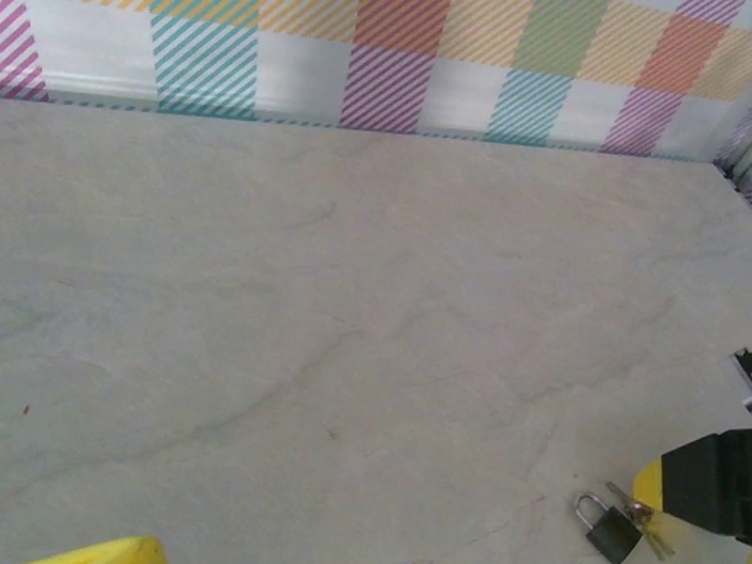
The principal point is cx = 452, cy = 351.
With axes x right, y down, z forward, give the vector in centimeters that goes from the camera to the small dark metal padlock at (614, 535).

11.0, 12.5, 38.7

